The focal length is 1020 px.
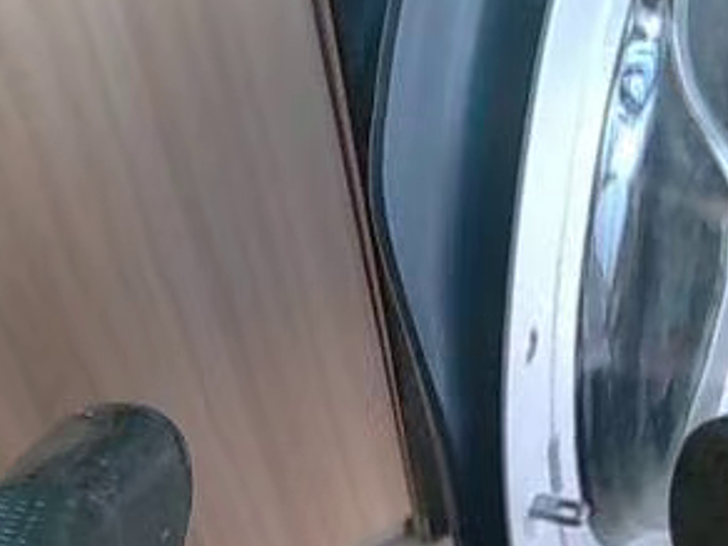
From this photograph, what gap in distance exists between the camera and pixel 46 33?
1.964 feet

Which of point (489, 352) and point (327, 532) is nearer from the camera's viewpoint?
point (489, 352)

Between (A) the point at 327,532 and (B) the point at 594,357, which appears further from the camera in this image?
(A) the point at 327,532

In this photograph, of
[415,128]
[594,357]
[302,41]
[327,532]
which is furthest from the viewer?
[327,532]

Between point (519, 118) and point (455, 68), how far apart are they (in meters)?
0.025

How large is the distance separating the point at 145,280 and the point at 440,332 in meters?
0.404

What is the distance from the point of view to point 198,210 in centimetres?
68.6

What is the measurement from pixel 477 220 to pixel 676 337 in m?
0.130

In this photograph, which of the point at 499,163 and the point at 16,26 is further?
the point at 16,26

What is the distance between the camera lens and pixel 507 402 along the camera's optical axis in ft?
1.083

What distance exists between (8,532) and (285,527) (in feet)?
2.639

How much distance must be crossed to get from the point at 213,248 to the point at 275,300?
6.9 centimetres

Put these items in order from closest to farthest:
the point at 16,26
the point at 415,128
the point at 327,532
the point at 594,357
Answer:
the point at 415,128
the point at 594,357
the point at 16,26
the point at 327,532

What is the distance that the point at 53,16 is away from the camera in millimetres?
598

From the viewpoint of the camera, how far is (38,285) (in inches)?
25.59

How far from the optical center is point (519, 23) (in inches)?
12.57

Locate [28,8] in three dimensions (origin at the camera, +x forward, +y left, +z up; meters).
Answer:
(0.590, 0.189, 0.148)

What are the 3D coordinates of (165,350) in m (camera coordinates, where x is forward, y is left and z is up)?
(0.716, 0.140, -0.056)

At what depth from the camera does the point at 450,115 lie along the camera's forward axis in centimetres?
31.3

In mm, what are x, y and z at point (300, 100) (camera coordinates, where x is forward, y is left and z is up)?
(694, 42, 114)

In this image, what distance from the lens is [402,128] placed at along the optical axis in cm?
31.1

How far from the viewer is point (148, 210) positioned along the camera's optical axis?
66.8 centimetres

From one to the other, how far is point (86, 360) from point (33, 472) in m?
0.633
